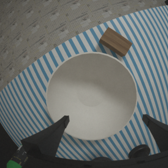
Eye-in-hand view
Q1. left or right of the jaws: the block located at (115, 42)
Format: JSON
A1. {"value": "right"}

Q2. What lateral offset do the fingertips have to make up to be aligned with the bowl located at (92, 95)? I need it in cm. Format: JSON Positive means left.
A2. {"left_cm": 2.8}

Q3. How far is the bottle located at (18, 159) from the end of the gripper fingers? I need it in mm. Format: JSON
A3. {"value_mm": 334}

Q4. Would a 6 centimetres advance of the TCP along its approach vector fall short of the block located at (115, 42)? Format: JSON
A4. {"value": true}

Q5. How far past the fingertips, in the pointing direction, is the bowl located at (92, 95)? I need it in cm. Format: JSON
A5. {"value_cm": 13.6}

